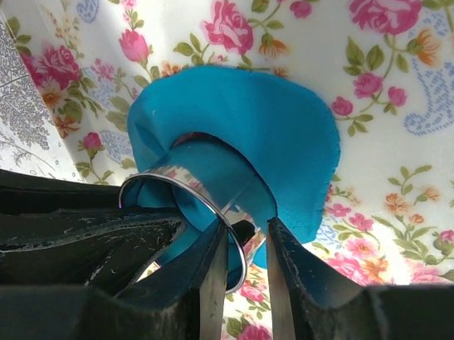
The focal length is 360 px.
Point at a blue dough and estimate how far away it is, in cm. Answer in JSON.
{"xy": [241, 106], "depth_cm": 14.3}
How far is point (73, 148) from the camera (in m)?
0.23
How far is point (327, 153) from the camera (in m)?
0.14
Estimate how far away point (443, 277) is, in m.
0.15
